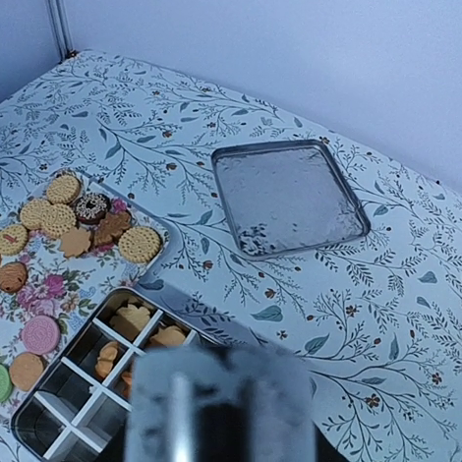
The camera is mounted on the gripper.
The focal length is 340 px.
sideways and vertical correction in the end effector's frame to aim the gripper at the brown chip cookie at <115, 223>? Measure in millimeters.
Go 116 millimeters left and 80 millimeters down.
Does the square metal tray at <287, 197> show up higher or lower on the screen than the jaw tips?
The square metal tray at <287, 197> is higher in the picture.
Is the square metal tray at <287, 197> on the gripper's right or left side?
Right.
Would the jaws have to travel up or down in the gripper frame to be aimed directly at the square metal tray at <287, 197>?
The gripper should go down.
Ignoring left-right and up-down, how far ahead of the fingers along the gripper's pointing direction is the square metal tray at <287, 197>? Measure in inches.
Approx. 13.7 inches.
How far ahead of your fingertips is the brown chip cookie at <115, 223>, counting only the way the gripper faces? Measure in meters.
0.294 meters forward.
